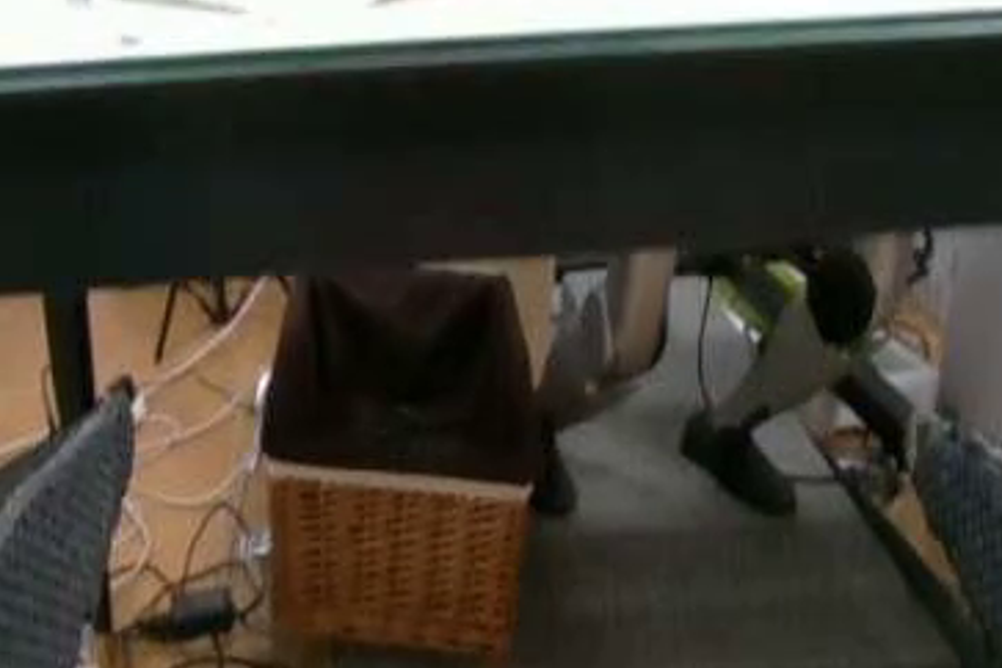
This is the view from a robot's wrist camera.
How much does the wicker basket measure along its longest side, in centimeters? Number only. 28.3
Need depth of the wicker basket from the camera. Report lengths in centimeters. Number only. 104.0
